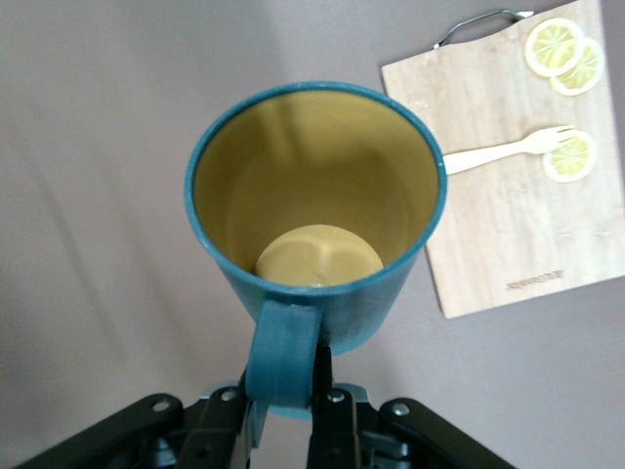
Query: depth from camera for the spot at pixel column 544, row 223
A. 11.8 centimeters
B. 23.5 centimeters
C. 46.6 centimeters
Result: C
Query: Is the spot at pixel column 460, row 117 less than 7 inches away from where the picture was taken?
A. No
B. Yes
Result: A
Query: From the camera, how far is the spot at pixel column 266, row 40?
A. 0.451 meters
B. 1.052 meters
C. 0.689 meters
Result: A
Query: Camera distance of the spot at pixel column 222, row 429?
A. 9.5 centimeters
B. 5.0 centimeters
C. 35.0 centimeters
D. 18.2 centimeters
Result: A
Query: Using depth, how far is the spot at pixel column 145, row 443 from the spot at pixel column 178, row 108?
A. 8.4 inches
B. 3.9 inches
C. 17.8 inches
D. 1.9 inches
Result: C
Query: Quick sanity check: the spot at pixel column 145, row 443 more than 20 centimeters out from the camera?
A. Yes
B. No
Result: B
